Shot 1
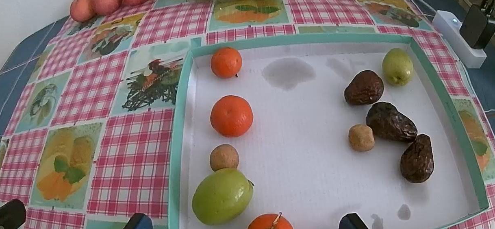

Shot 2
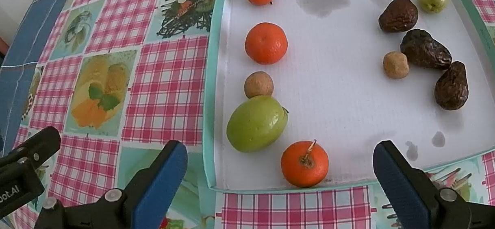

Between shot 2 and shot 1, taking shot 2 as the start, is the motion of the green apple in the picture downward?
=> Yes.
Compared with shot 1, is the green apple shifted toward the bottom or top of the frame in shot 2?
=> Top.
